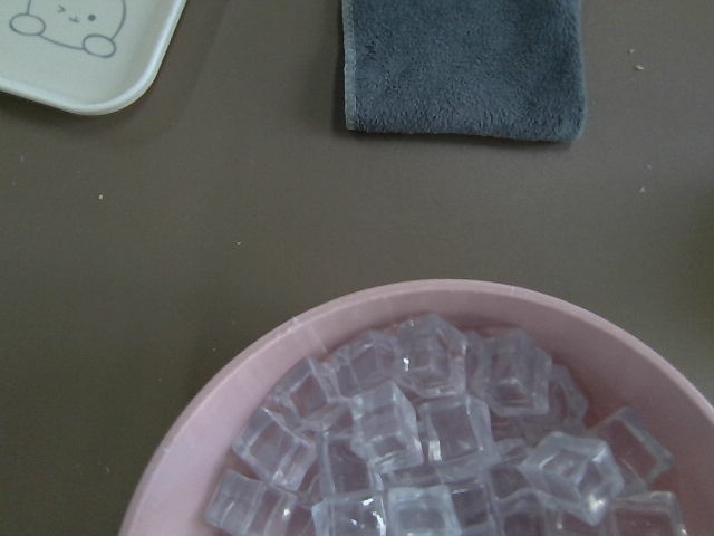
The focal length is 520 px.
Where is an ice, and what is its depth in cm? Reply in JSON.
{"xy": [571, 468], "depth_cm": 18.0}
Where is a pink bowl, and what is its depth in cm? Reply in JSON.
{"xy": [618, 371], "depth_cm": 16.8}
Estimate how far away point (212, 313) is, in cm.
25.7
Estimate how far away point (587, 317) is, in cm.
15.7
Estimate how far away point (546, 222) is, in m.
0.27
